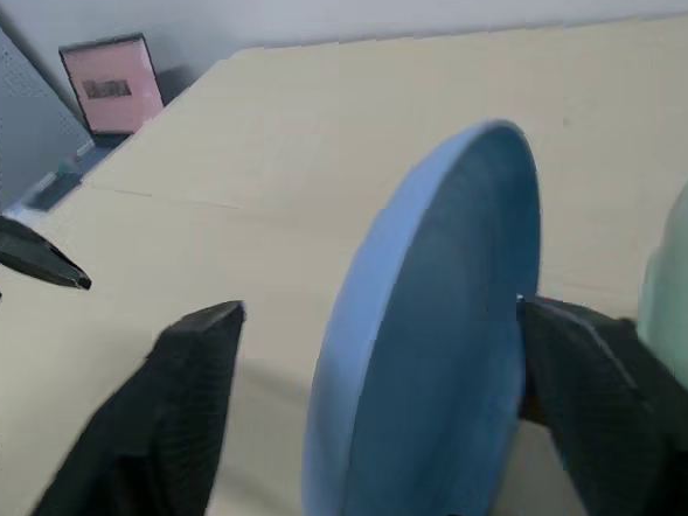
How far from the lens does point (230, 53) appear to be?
0.816 m

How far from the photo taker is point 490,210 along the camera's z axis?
0.620 ft

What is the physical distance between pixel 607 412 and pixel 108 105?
1002 millimetres

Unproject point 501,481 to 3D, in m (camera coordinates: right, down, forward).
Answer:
(0.081, 0.116, 0.239)

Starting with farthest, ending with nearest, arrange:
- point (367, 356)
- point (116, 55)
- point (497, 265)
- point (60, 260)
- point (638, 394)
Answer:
1. point (116, 55)
2. point (497, 265)
3. point (60, 260)
4. point (367, 356)
5. point (638, 394)

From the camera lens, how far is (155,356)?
73 mm

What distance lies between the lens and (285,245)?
424mm

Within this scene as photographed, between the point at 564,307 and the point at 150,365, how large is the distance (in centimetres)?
7.5

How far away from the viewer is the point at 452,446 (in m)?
0.208

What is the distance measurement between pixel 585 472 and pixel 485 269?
0.133 m

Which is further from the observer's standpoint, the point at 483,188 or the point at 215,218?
the point at 215,218

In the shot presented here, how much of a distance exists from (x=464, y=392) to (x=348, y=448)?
137 millimetres

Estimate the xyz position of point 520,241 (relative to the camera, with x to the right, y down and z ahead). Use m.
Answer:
(0.080, -0.008, 0.212)

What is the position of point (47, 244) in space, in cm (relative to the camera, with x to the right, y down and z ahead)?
(-10.8, -0.5, 16.6)

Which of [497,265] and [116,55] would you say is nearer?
[497,265]

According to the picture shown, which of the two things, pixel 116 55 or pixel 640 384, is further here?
pixel 116 55

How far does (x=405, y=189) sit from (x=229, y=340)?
5.5 cm

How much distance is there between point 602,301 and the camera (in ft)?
0.940

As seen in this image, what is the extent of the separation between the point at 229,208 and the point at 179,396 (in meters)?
0.449

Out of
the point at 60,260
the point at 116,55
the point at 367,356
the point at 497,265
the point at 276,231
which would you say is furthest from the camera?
the point at 116,55

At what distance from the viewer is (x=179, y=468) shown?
0.215 feet

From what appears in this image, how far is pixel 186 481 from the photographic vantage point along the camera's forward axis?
68mm

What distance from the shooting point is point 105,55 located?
83.2 centimetres
